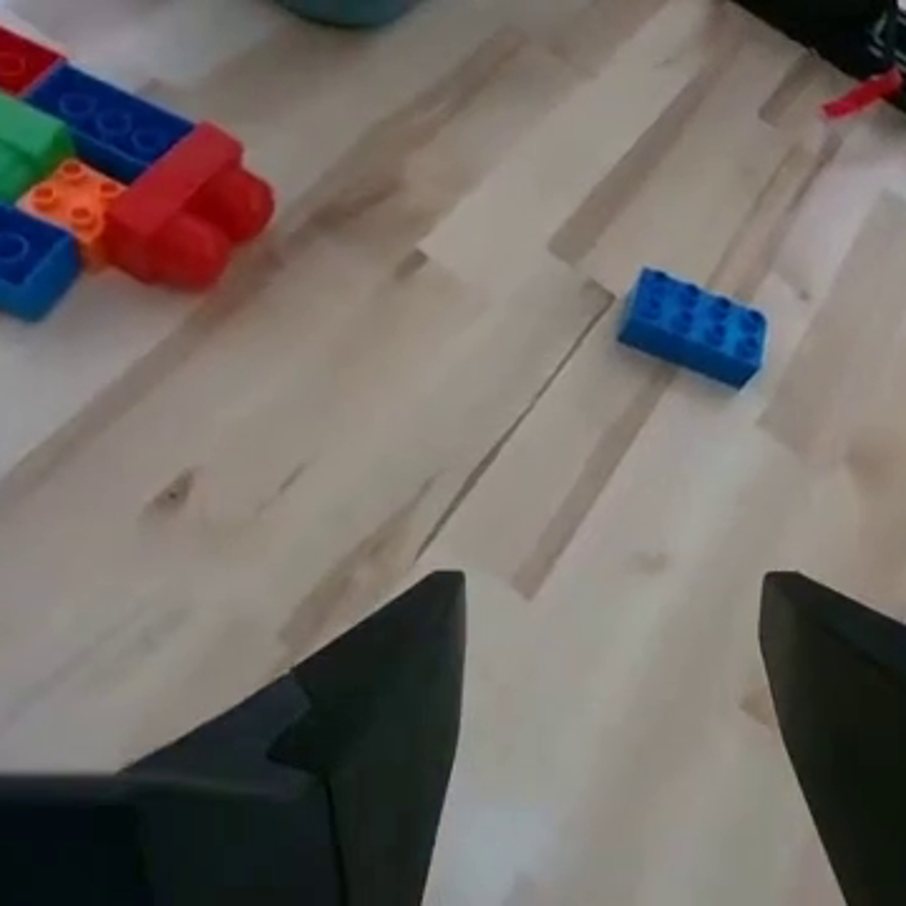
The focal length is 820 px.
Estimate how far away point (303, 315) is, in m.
0.34
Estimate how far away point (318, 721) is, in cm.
6.6
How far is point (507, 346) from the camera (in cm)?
35.9
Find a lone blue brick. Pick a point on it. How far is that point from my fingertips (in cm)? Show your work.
Where the fingertips would meet: pixel (619, 603), depth ≈ 11.0 cm
Lone blue brick: pixel (693, 323), depth ≈ 36.6 cm
Ahead = object depth - fingertip depth = 36.6 - 11.0 = 25.6 cm
Right of the fingertips ≈ 5.7 cm
Down from the fingertips ≈ -8.1 cm
Straight-line distance = √(ahead² + right² + down²) = √(25.6² + 5.7² + (-8.1)²) = 27.4 cm
